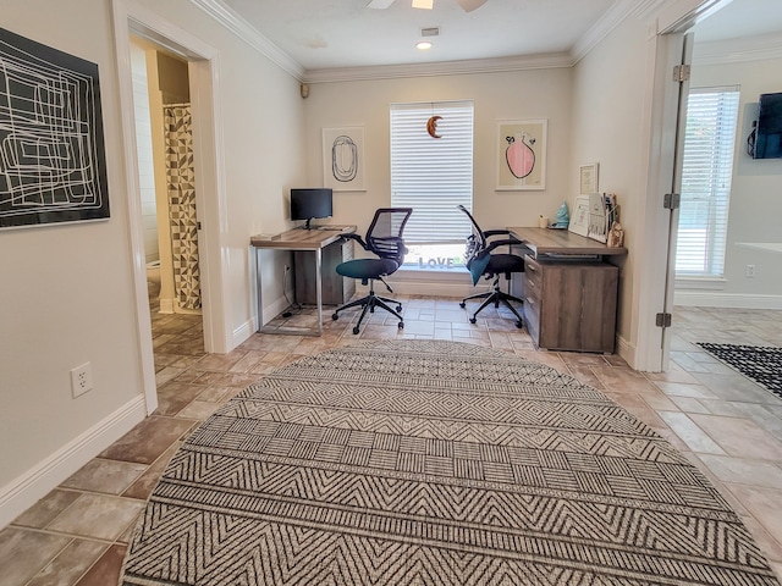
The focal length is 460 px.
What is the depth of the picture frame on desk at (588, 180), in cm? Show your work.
Edges: (589, 163), (588, 194)
True size ≈ 27.6 cm
Apparent size = √((589 − 588)² + (194 − 163)²) = 31 px
Distance = focal length × true size / apparent size = 460 × 27.6 / 31 = 409.5 cm
